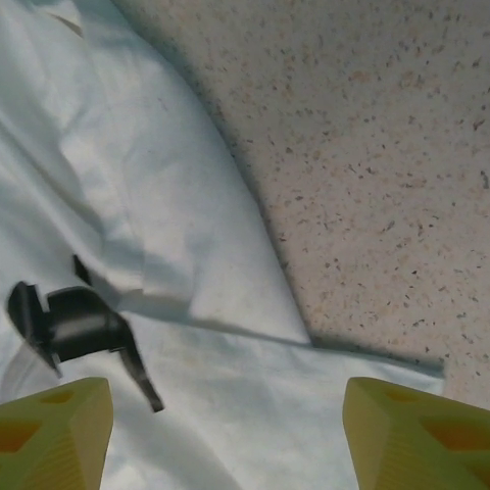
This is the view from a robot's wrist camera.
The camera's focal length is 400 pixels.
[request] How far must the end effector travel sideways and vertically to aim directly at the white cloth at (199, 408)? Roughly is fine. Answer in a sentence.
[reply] Adjust 1 inch left and 4 inches down.
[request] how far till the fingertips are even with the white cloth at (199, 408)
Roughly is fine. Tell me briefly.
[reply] About 4 inches along the axis.
